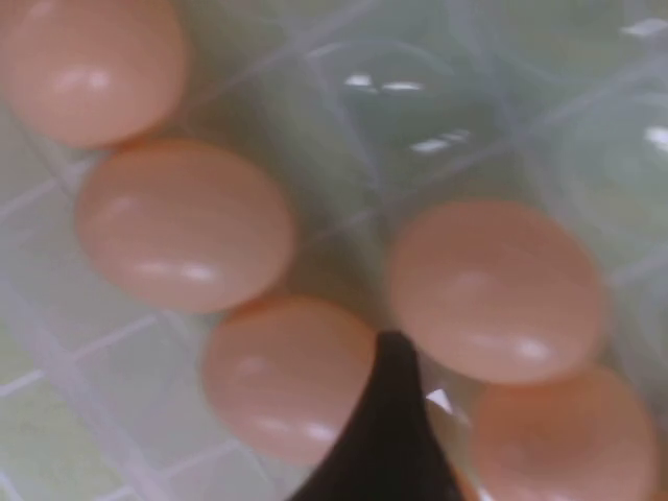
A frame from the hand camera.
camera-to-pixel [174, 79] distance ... 148 millimeters
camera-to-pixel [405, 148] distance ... 180 millimeters
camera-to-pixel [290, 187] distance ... 185 millimeters
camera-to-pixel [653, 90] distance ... 170 millimeters
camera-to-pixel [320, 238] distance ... 189 millimeters
